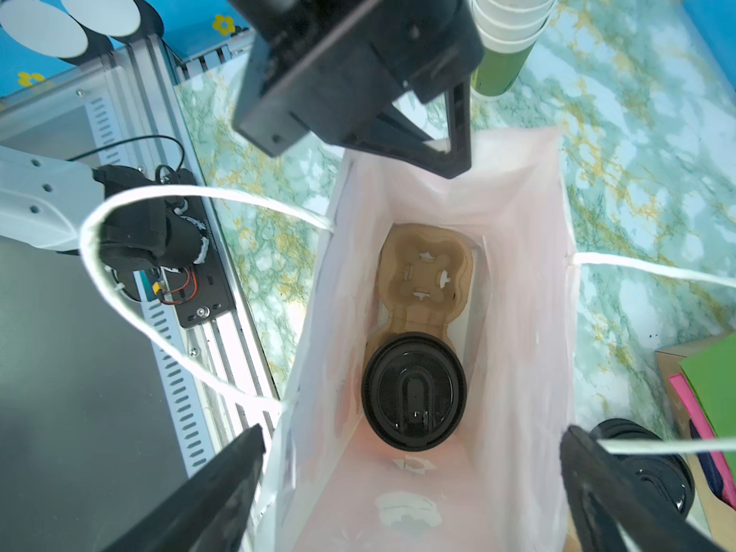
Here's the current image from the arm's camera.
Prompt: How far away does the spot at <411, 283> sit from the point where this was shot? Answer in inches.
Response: 15.3 in

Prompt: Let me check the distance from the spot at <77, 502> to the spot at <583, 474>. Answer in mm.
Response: 586 mm

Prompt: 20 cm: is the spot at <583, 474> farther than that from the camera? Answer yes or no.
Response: no

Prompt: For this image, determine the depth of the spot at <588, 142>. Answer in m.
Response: 0.375 m

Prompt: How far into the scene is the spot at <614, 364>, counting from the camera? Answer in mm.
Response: 343 mm

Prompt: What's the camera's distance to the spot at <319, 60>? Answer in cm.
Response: 7.9 cm

